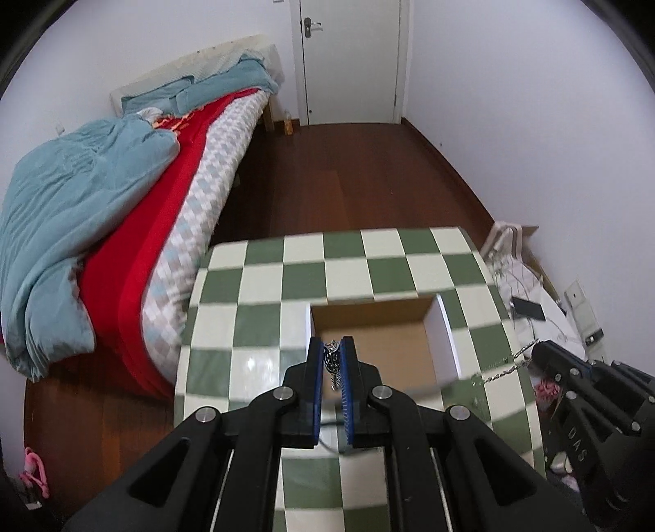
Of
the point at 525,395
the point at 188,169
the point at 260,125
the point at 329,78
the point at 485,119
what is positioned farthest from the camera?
the point at 260,125

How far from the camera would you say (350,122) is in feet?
6.436

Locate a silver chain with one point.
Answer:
(333, 360)

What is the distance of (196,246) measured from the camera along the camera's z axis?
0.504 m

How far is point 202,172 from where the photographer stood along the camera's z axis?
2.101 feet

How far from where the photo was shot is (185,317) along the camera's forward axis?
1.353 ft

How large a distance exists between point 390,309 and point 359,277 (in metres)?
0.102

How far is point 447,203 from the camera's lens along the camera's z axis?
124.9cm

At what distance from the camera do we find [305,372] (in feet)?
0.287

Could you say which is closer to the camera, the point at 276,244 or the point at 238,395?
the point at 238,395

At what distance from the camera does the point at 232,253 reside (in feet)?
1.519

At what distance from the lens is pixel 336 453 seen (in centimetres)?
26.3

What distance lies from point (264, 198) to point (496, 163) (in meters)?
1.220

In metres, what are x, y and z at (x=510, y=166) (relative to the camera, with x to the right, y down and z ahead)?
(0.815, -0.501, 0.828)

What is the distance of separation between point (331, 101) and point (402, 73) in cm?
68.3

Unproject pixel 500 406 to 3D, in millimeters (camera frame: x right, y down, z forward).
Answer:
(257, 194, 276)

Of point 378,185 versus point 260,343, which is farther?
point 378,185

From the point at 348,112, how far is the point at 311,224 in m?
1.426
